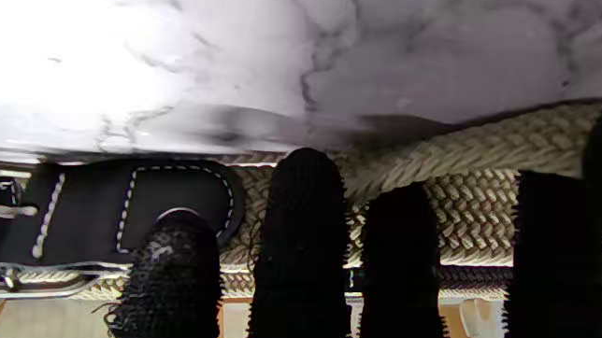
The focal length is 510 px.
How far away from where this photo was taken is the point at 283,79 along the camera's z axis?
10.4 centimetres

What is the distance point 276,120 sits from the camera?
0.126m

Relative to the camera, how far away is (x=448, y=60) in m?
0.093

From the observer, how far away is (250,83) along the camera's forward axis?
0.107m

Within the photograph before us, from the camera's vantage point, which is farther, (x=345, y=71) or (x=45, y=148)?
(x=45, y=148)

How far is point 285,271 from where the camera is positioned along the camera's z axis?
0.361 feet

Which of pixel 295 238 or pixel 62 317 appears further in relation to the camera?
pixel 62 317

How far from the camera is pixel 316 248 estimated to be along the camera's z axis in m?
0.111

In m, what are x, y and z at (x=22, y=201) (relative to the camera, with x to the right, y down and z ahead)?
(-0.078, 0.009, 0.164)

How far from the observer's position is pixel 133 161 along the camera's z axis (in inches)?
6.21

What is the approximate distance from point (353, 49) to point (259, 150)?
62mm

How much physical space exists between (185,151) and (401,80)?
0.233ft

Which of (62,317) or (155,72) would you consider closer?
(155,72)

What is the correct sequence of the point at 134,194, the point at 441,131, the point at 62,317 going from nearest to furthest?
the point at 441,131
the point at 134,194
the point at 62,317

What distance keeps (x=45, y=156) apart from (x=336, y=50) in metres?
0.103

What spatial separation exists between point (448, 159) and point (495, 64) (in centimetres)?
3.1

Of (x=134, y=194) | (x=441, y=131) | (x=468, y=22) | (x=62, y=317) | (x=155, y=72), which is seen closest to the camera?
(x=468, y=22)

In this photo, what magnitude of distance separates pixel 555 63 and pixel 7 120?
4.81 inches

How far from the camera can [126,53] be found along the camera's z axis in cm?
9.7

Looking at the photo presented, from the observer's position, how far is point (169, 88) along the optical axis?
0.111m

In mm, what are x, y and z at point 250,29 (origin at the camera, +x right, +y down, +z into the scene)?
(-8, -23, 87)

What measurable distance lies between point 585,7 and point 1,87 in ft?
0.362

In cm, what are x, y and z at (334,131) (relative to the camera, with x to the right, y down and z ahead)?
(0.9, -1.0, 13.1)
